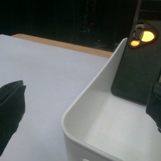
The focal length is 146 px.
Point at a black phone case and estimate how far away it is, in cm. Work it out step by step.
Location: (142, 58)
Endpoints: (129, 100), (156, 21)
Size in the image = sqrt((156 - 129)**2 + (100 - 21)**2) = 83 px
True size ~ 16.3 cm
Depth = focal length * true size / size in the image = 146 * 16.3 / 83 = 28.7 cm
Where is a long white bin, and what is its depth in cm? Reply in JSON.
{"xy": [80, 115], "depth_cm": 17.2}
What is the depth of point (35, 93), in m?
0.311
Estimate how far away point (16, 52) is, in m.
0.493
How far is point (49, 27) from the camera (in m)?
1.561
